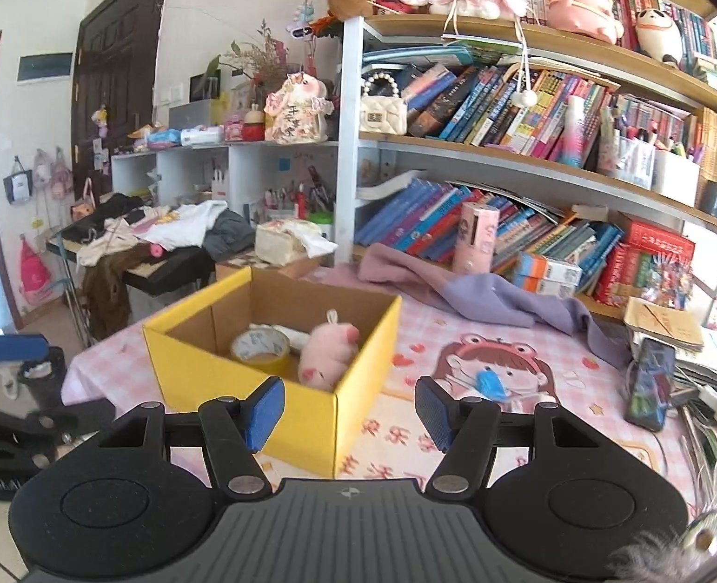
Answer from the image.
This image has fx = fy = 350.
Input: What depth would a depth sensor at the camera report for the blue toy at (488, 383)?
Output: about 45.1 centimetres
Input: What's the distance to the plush at (328, 356) from the camera position?
Output: about 41.8 centimetres
Input: Report the depth value at the point at (473, 43).
Output: about 54.5 centimetres
Input: what is distance of the purple cloth at (475, 296) to the camera
Output: about 64.2 centimetres
Input: Less than 150 centimetres between the lens and the point at (482, 89)? True or false?
Output: true
Input: Is the point at (369, 255) nearer to the camera than the point at (279, 275), or the other way round?
Output: the point at (279, 275)
Input: What depth would a depth sensor at the camera report for the point at (541, 134)?
Output: about 63.3 centimetres
